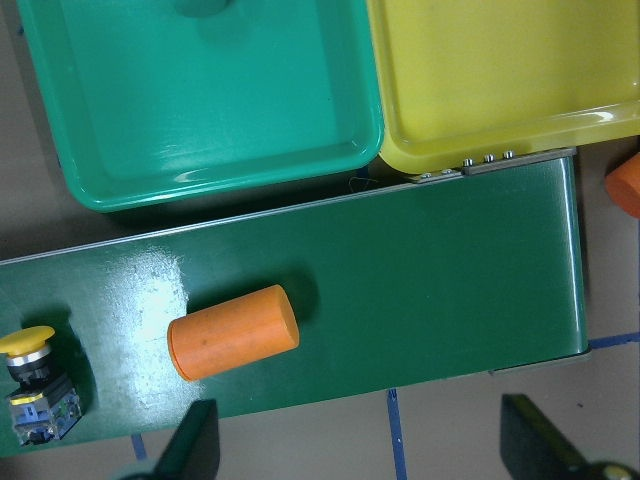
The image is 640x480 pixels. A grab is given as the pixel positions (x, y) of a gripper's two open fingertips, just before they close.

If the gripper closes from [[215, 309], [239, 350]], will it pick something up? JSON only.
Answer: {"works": false, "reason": "too_narrow"}

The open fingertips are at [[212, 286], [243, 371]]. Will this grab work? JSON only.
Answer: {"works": true}

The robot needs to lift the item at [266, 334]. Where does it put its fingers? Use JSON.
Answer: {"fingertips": [[221, 285], [252, 367]]}

